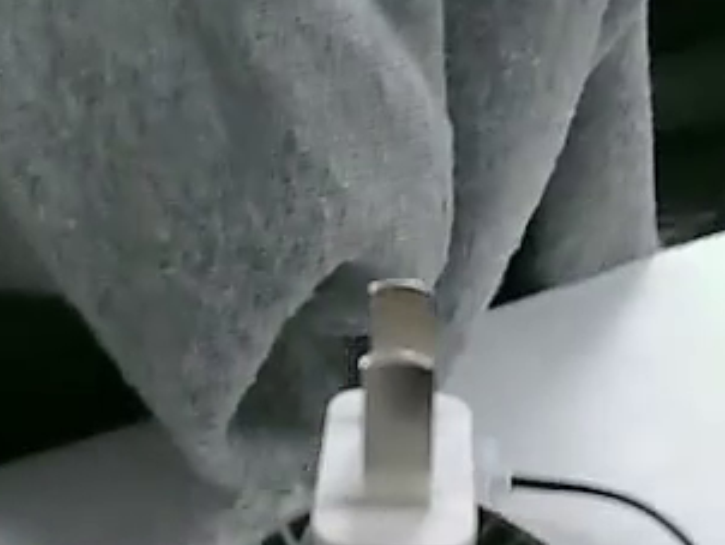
<question>What's the distance to the grey cloth at x=135, y=102 from the camera position? A rough figure will do.</question>
<answer>About 32 cm.</answer>
<question>How far away from the viewer does the spot at pixel x=330, y=327 sit? A rough figure will do.</question>
<answer>About 37 cm.</answer>
<question>hey which is further back, the spot at pixel x=70, y=478 or the spot at pixel x=450, y=486</question>
<answer>The spot at pixel x=70, y=478.</answer>
<question>Report the depth value at the white two-prong plug at x=390, y=462. A rough figure will do.</question>
<answer>About 11 cm.</answer>
<question>please estimate depth for the spot at pixel x=66, y=402
A rough figure will do.</question>
<answer>About 44 cm.</answer>
<question>Between the spot at pixel x=553, y=277 and the spot at pixel x=464, y=200, what's closest to the camera?</question>
<answer>The spot at pixel x=464, y=200.</answer>
<question>What's the range from the camera to the spot at pixel x=330, y=308? A rough figure will do.</question>
<answer>About 37 cm.</answer>
